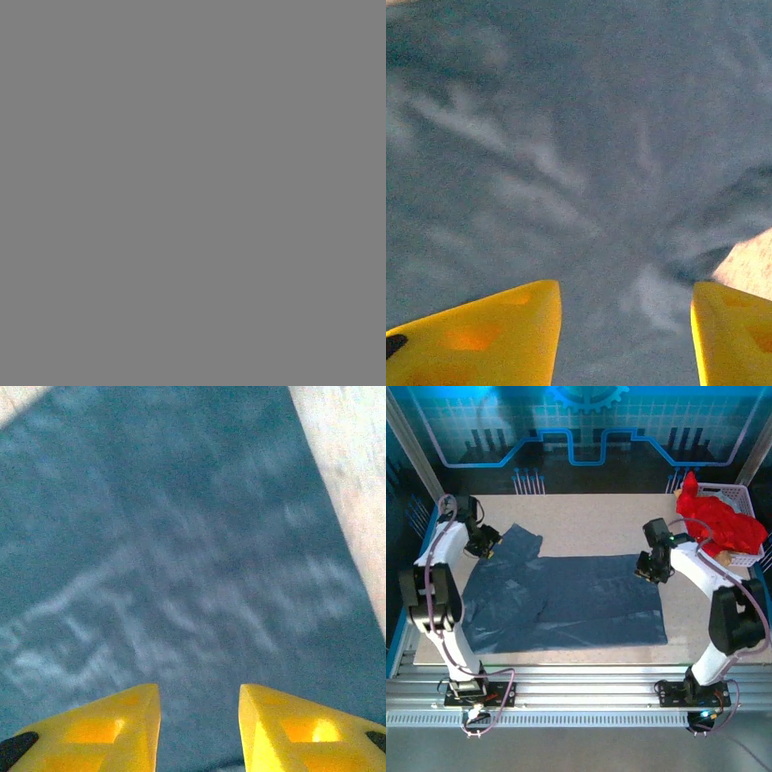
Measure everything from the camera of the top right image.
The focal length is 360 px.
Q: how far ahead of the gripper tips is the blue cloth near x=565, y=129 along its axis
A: about 9.9 centimeters
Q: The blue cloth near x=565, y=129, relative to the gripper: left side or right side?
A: left
